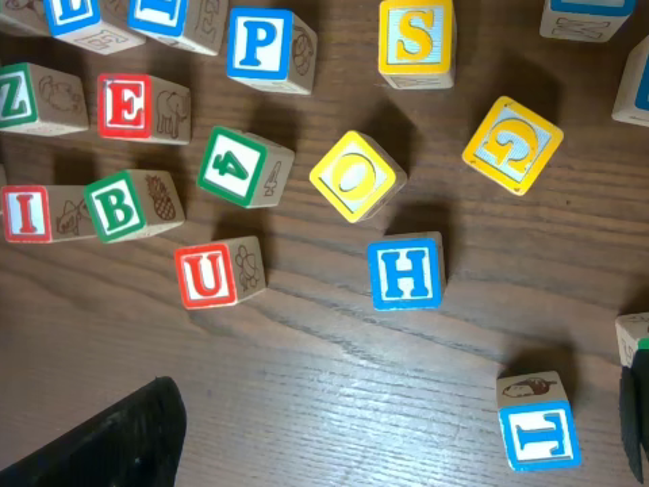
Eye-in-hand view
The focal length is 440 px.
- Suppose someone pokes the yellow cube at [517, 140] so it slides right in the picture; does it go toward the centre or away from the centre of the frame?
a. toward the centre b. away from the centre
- b
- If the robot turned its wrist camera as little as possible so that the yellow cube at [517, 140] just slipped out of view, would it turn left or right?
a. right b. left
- b
